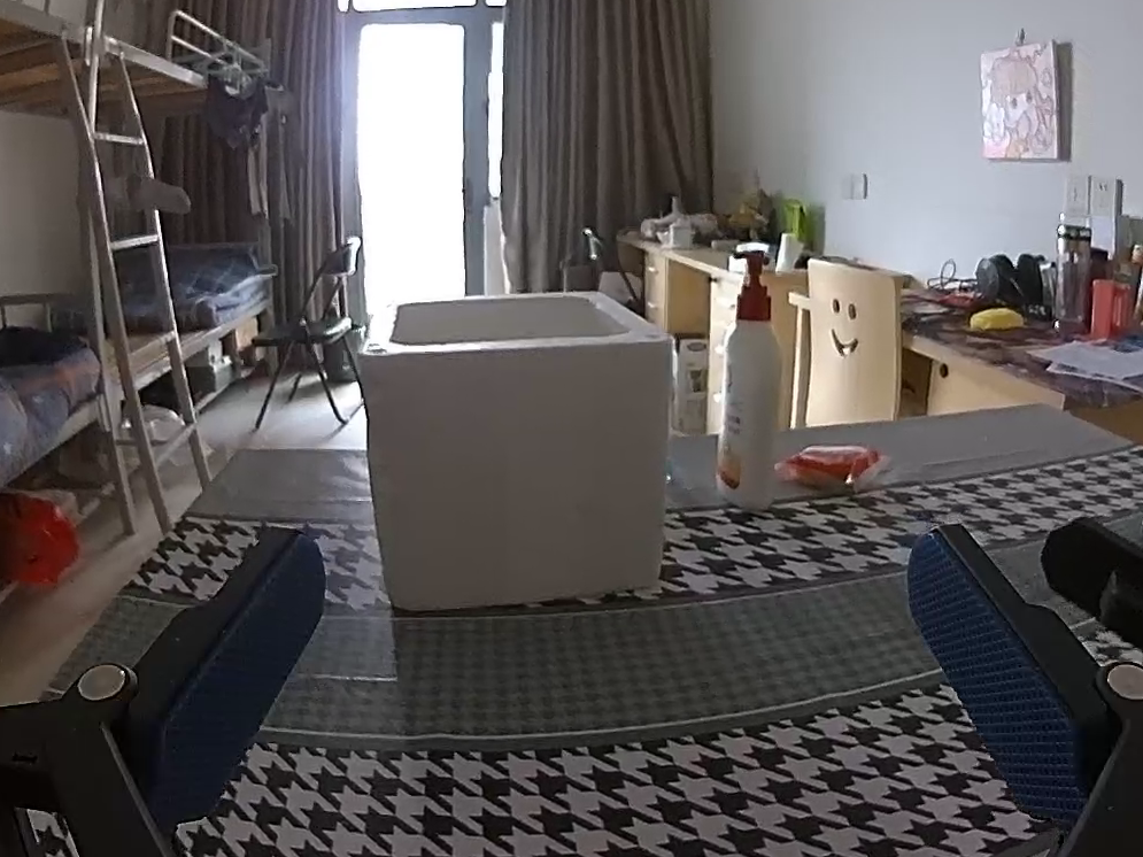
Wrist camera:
Please say whether the white foam box at pixel (516, 418) is narrow enough for gripper fingers that open to 20 cm. Answer yes or no. Yes
On the screen, to get to the grey cloth at pixel (605, 61), which vertical direction does the white foam box at pixel (516, 418) need to take? Up
Tell me whether the grey cloth at pixel (605, 61) has to head closer to the camera or farther from the camera to reach the white foam box at pixel (516, 418). Closer
